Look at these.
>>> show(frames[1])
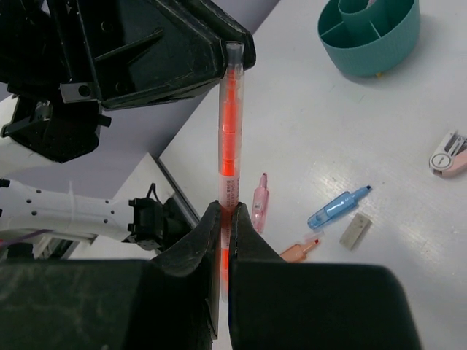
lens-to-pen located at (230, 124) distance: 4.7 in
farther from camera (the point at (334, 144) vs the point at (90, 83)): The point at (334, 144)
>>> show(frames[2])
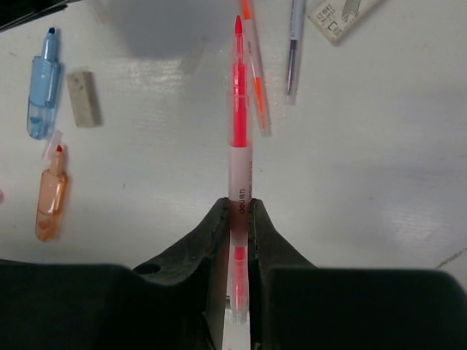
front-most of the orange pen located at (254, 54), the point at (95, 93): The orange pen located at (254, 54)
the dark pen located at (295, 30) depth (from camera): 10.7 in
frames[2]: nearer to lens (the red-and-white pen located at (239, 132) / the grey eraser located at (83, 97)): The red-and-white pen
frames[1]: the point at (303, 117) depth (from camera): 22.0 in
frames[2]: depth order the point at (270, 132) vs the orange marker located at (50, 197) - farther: The orange marker located at (50, 197)
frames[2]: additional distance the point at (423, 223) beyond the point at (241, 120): 6.3 in
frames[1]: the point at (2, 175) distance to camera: 12.3 in
